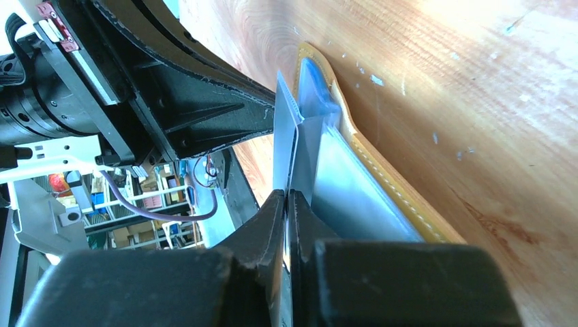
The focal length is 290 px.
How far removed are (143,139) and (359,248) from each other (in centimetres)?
17.2

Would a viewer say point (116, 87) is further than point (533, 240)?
Yes

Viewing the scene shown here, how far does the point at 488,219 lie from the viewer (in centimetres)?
9.6

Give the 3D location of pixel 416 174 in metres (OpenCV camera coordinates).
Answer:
(0.054, 0.005, 0.120)

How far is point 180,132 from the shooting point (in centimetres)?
18.6

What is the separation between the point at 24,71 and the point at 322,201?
0.575ft

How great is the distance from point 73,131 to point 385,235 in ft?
0.61

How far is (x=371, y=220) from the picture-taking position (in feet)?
0.36

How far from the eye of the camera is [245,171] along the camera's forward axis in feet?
1.15

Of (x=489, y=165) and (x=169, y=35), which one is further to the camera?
(x=169, y=35)

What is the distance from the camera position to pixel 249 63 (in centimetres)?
26.8

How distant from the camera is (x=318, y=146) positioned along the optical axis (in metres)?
0.13

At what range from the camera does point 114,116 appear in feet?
0.52

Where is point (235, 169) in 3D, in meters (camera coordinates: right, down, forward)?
(-0.065, 0.010, 0.379)

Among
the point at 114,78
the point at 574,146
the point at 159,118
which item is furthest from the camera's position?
the point at 159,118

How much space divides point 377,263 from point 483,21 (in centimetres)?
9.0

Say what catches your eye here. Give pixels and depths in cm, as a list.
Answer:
- holder [381,170]: 10.4 cm

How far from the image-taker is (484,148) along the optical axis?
0.09 m
